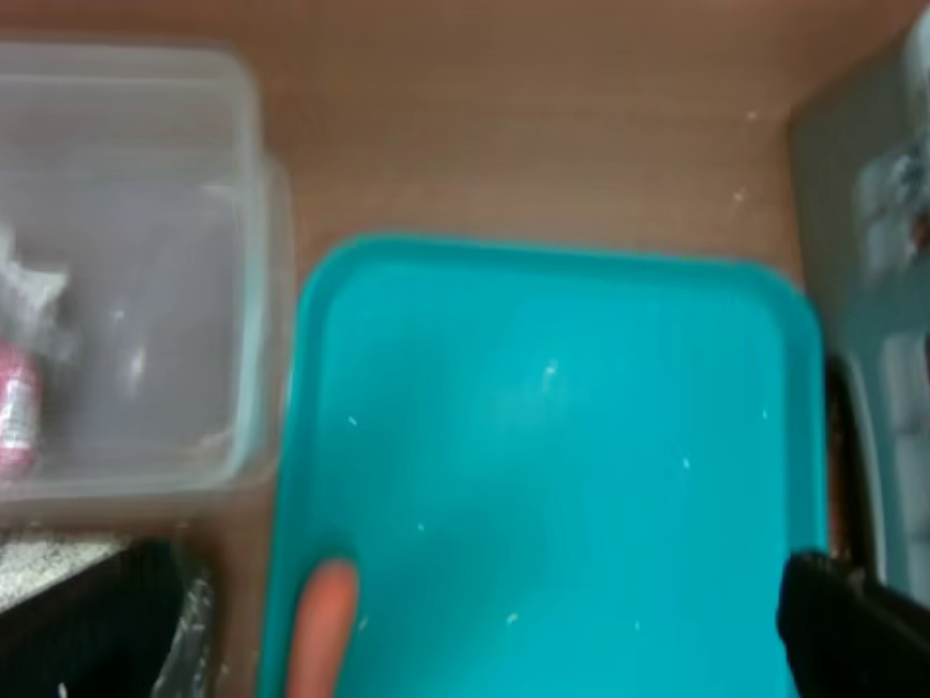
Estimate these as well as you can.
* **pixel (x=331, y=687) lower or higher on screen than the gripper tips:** lower
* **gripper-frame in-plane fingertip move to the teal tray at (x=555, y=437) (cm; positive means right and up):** [4.2, -13.1]
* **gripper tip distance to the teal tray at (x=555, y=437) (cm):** 26.9
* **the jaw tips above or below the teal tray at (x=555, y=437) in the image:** below
